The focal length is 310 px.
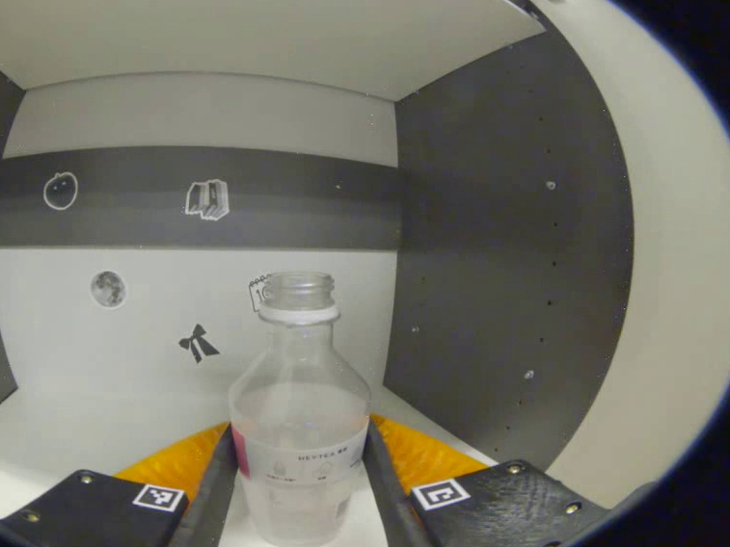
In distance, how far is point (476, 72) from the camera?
242 mm

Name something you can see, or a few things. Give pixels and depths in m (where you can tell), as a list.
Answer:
- cabinet shelf (58, 434): 0.153 m
- clear glass bottle (300, 425)

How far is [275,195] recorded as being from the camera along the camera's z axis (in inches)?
12.26

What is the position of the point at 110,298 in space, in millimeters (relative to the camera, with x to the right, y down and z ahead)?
(-257, 32, 236)

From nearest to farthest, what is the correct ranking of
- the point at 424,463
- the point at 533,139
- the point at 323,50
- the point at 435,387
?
the point at 424,463, the point at 533,139, the point at 323,50, the point at 435,387

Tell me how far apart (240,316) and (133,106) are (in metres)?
0.303

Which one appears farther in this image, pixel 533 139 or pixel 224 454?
pixel 533 139

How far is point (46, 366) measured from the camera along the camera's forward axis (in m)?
0.195

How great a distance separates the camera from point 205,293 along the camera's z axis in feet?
0.943

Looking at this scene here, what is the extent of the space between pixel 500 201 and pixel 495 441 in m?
0.249

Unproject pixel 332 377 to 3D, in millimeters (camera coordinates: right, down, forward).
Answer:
(-11, 45, 111)

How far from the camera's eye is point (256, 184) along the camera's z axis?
300 millimetres

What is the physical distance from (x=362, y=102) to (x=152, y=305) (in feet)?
1.258

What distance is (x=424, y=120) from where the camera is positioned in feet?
1.081

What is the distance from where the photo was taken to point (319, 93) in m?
0.324

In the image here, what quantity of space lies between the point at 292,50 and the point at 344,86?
103mm

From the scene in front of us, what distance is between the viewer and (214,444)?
104 mm

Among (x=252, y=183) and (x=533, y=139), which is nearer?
(x=533, y=139)
